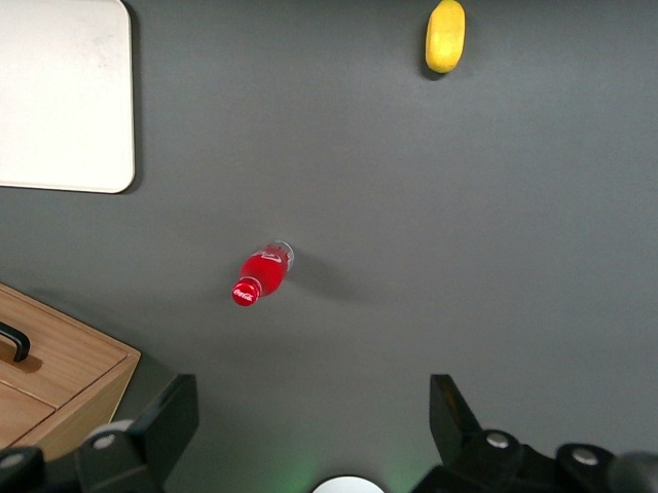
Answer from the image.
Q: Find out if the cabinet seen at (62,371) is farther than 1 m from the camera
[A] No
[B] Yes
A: [A] No
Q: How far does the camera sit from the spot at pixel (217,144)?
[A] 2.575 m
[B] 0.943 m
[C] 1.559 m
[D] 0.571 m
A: [D] 0.571 m
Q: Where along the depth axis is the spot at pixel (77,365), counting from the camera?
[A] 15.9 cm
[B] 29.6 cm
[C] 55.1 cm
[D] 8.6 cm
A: [C] 55.1 cm
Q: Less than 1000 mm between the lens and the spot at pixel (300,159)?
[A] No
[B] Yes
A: [B] Yes
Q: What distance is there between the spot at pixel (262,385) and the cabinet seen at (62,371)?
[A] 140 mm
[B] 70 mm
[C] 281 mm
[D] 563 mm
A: [C] 281 mm
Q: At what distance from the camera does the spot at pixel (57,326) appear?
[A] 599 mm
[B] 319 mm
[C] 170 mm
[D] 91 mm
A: [A] 599 mm
